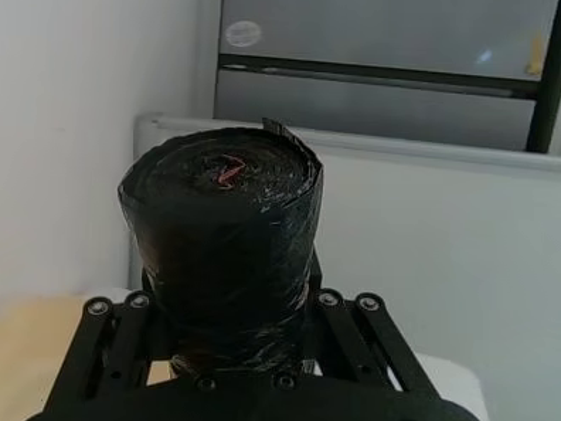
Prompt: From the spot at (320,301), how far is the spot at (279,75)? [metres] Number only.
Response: 1.083

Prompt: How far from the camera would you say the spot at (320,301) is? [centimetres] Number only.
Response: 15.4

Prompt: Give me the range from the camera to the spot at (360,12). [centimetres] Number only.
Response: 113.4

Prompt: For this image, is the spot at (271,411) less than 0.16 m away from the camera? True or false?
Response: true

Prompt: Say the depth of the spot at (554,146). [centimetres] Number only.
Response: 112.1

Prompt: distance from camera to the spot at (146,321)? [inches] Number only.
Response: 5.7

